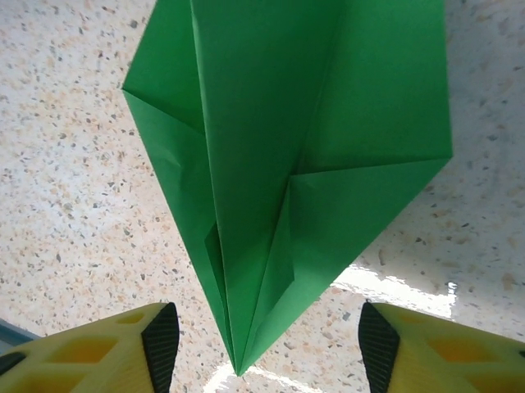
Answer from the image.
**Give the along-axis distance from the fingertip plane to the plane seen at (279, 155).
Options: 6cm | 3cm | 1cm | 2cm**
3cm

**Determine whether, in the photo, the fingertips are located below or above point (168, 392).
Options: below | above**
above

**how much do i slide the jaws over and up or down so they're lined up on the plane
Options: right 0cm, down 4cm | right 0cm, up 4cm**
right 0cm, up 4cm

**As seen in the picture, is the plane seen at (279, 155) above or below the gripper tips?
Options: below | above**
above

